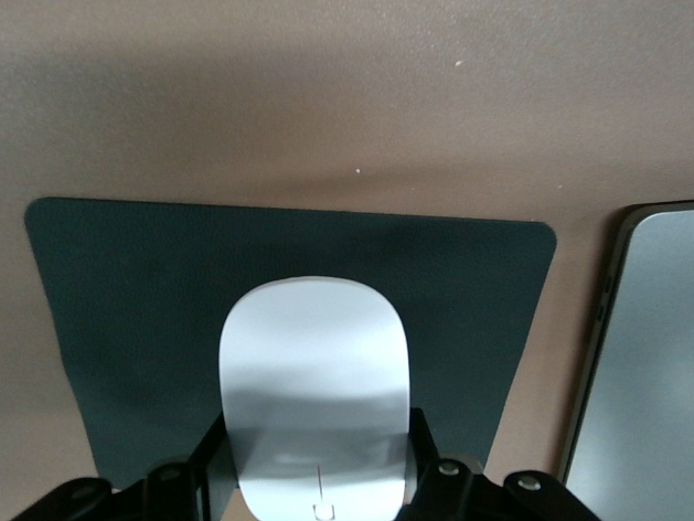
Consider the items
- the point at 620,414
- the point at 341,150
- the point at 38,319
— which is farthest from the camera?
the point at 620,414

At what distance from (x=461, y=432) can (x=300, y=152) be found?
0.166 m

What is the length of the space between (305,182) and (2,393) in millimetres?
171

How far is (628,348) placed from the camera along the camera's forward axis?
0.636 feet

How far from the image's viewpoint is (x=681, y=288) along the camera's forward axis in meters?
0.182

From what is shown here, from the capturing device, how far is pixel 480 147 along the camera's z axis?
0.158m

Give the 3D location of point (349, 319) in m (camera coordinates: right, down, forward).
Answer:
(0.001, 0.018, 0.132)

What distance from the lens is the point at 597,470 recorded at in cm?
23.1

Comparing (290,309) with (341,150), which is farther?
(341,150)

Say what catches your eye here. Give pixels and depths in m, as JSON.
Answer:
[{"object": "mouse", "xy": [315, 394], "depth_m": 0.136}]

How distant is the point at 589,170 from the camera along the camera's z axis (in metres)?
0.165

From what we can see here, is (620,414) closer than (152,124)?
No

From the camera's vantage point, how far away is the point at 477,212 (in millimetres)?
169

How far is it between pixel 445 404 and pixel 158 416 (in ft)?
0.463

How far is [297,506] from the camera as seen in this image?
0.152 m

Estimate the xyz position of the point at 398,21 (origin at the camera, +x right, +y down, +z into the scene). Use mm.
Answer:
(17, -77, 138)

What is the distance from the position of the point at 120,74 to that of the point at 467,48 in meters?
0.115

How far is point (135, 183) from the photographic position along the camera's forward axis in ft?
0.511
